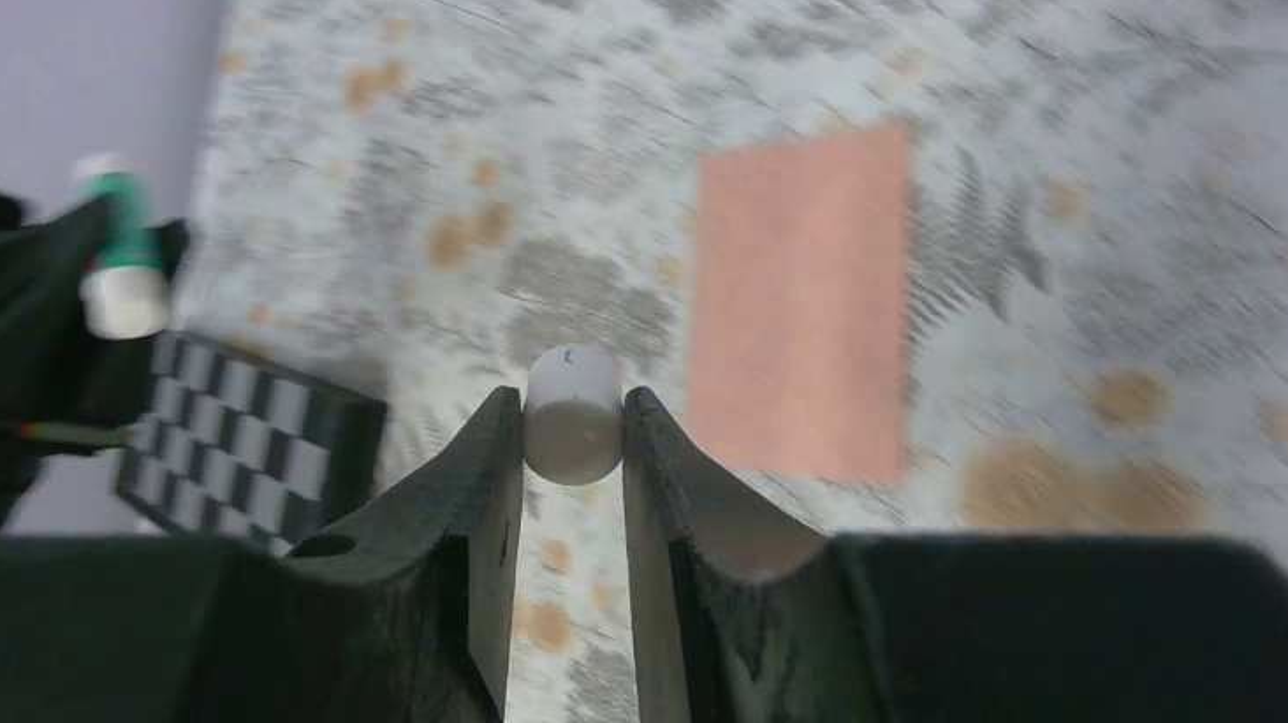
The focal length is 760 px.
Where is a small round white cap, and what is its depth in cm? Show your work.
Pixel: (574, 389)
Edges: (572, 343), (572, 484)
Size in the image = 484 - 343 = 141 px
Physical size ≈ 2.7 cm
Depth = focal length * physical size / size in the image = 760 * 2.7 / 141 = 14.6 cm
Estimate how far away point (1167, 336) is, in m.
0.28
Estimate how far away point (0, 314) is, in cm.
24.7
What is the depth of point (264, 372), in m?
0.57
